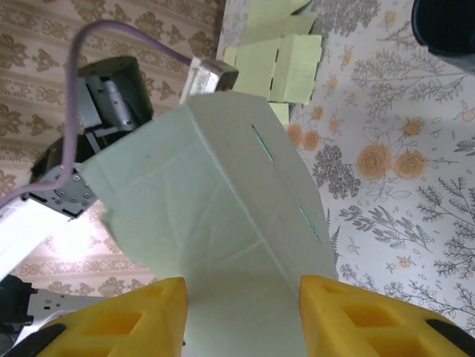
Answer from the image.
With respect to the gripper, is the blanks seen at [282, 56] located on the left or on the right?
right
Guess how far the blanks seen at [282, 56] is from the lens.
around 17.8 inches
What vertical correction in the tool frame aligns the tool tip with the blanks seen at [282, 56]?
2.1 inches up
